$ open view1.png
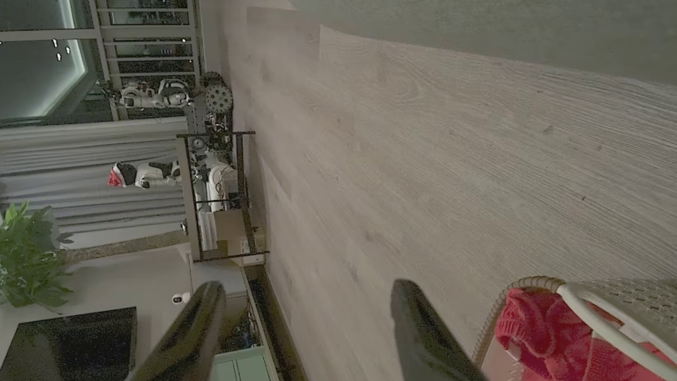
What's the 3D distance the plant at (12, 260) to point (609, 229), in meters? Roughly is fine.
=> 4.0m
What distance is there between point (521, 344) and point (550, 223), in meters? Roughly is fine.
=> 0.2m
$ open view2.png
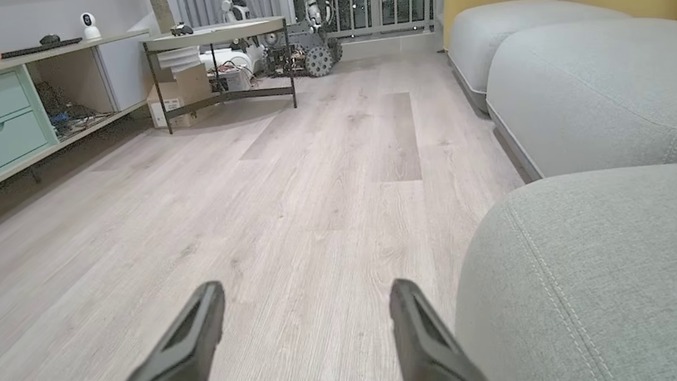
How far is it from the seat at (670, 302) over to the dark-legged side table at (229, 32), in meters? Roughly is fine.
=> 2.2m
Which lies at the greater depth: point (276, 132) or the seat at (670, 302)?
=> point (276, 132)
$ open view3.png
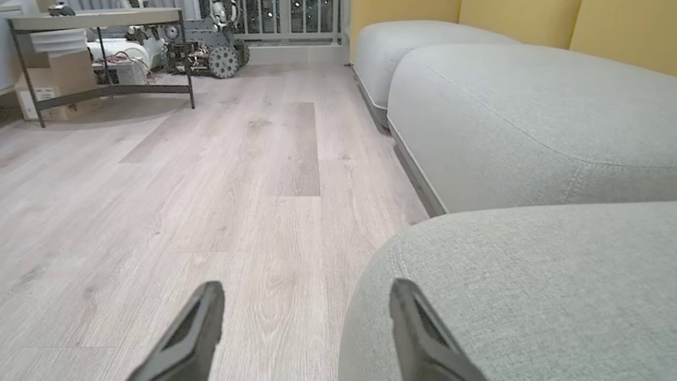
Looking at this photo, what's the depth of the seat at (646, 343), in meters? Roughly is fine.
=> 0.2m
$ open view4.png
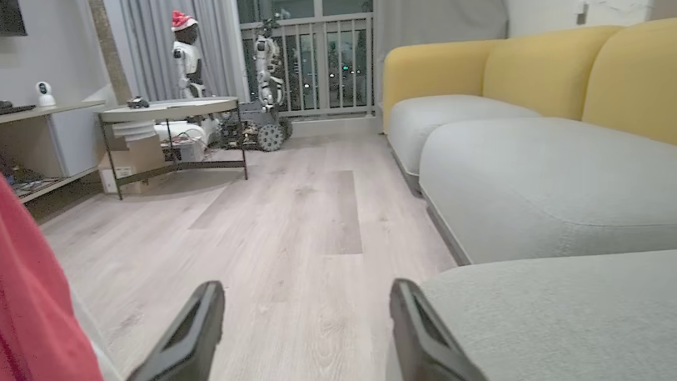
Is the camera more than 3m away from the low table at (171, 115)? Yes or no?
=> no
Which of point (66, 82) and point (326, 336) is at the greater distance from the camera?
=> point (66, 82)
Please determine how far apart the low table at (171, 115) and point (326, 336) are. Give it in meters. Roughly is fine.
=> 1.7m
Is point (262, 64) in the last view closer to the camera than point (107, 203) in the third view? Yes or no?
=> no
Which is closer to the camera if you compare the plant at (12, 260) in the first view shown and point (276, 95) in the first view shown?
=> point (276, 95) in the first view shown
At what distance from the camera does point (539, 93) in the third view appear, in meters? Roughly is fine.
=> 0.8m
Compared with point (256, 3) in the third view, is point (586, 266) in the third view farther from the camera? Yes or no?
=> no
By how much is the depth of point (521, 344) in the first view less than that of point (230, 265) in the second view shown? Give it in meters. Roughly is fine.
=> 0.7m
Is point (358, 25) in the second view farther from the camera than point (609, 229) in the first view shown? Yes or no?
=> yes
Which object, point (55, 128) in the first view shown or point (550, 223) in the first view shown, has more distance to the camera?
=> point (55, 128) in the first view shown
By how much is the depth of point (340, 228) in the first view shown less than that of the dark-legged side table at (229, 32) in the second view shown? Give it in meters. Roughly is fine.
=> 0.9m
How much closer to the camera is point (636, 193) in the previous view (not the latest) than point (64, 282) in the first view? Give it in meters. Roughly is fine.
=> 2.5m
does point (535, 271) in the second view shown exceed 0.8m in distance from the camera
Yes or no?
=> no
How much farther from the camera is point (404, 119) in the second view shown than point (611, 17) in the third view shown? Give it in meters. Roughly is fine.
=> 0.6m
